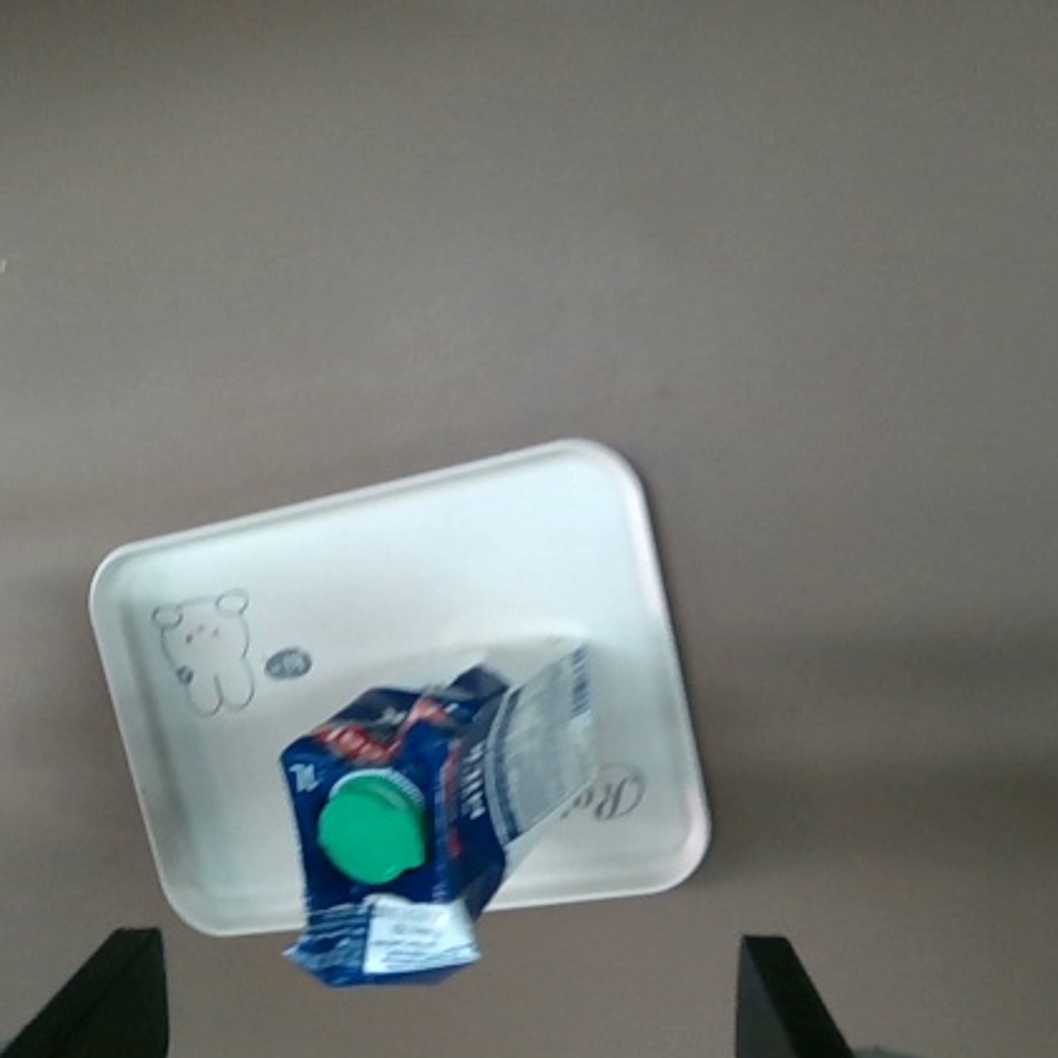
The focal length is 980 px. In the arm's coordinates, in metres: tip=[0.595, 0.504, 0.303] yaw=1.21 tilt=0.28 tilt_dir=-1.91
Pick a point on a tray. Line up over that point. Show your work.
Tray: pixel (245, 627)
Going straight down, the gripper lands at: (676, 654)
Gap right in the picture ≈ -0.229 m
Gap up in the picture ≈ 0.007 m
Picture right, in the arm's axes = (cos(yaw), sin(yaw)) = (cos(1.21), sin(1.21)) = (0.353, 0.936)
Picture up, in the arm's axes = (-sin(yaw), cos(yaw)) = (-0.936, 0.353)
Move = gap right × picture right + gap up × picture up = -0.229 × (0.353, 0.936) + 0.007 × (-0.936, 0.353) = (-0.087, -0.212) m
New position = tip + move = (0.595, 0.504) + (-0.087, -0.212) = (0.508, 0.292) m
Length of the move = √((-0.087)² + (-0.212)²) = 0.229 m
Lined up before moving (within 0.02 m)? 0.229 ≥ 0.02, so no
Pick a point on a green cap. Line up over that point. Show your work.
Green cap: pixel (373, 818)
Going straight down, the gripper lands at: (676, 654)
Gap right in the picture ≈ -0.077 m
Gap up in the picture ≈ -0.027 m
Picture right, in the arm's axes = (cos(yaw), sin(yaw)) = (cos(1.21), sin(1.21)) = (0.353, 0.936)
Picture up, in the arm's axes = (-sin(yaw), cos(yaw)) = (-0.936, 0.353)
Move = gap right × picture right + gap up × picture up = -0.077 × (0.353, 0.936) + (-0.027) × (-0.936, 0.353) = (-0.002, -0.082) m
New position = tip + move = (0.595, 0.504) + (-0.002, -0.082) = (0.593, 0.422) m
Length of the move = √((-0.002)² + (-0.082)²) = 0.082 m
Lined up before moving (within 0.02 m)? 0.082 ≥ 0.02, so no
